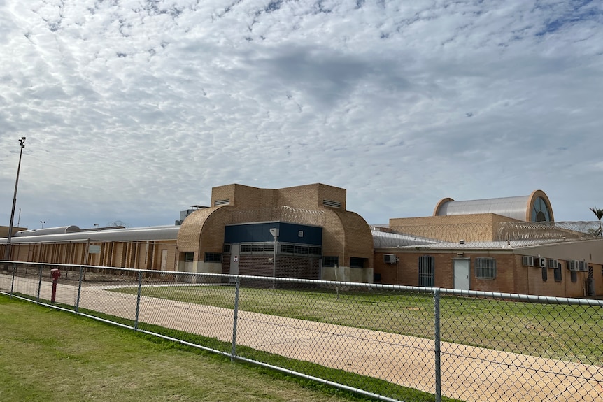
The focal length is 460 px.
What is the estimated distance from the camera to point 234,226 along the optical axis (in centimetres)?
3397

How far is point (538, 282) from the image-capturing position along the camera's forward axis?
2755 centimetres

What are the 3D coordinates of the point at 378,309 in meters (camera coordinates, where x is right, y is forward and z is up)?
(2.73, 16.23, -3.83)

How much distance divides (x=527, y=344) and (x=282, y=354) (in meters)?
5.92

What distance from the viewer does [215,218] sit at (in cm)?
3434

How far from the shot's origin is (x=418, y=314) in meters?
15.2

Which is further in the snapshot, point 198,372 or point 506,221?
point 506,221

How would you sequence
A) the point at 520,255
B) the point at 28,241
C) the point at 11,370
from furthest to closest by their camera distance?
the point at 28,241 → the point at 520,255 → the point at 11,370

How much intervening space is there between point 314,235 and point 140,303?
1825 centimetres

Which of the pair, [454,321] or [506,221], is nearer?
[454,321]

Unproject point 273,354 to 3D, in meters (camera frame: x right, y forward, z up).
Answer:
(-0.47, 7.84, -2.62)

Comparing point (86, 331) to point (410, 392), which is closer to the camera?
point (410, 392)

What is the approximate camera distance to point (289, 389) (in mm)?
5922

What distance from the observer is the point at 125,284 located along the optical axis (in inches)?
1064

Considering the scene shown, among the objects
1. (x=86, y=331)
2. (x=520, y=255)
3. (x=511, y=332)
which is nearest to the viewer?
(x=86, y=331)

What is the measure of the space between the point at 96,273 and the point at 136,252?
4400 mm

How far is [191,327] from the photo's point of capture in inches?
416

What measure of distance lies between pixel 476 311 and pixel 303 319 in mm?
8201

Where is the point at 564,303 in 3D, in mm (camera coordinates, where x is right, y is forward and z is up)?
(2299, 4020, -900)

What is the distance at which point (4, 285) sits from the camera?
23203mm

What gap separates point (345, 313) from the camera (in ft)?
48.4

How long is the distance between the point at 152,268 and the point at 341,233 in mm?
17428

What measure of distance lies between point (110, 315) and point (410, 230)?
36.3m
